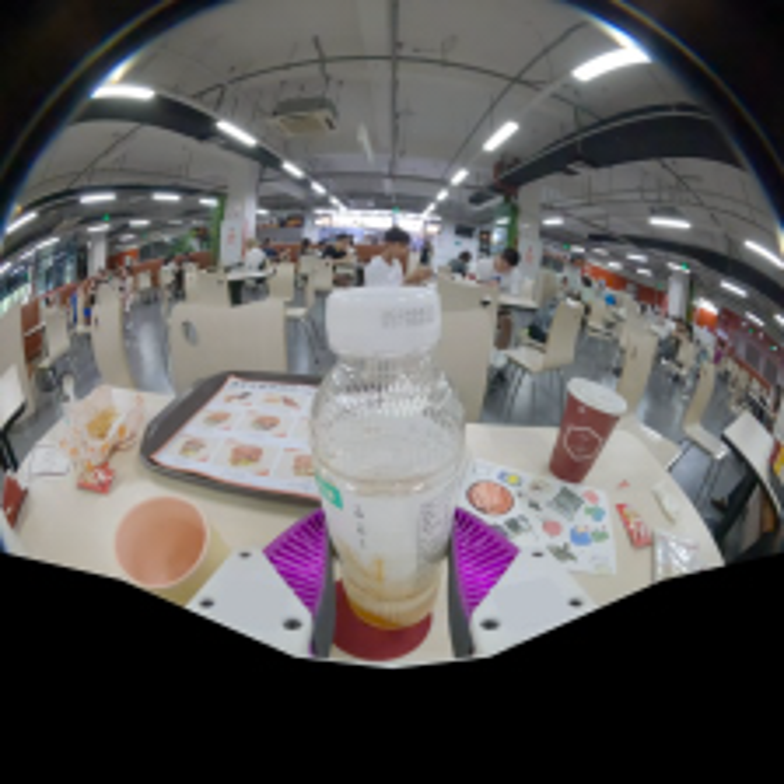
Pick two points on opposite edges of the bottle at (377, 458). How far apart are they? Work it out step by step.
True size ≈ 4.5 cm
Endpoints: (316, 458), (463, 458)
Size in the image = 463 - 316 = 147 px
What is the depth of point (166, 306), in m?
2.159
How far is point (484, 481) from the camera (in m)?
0.360
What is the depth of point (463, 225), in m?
6.708
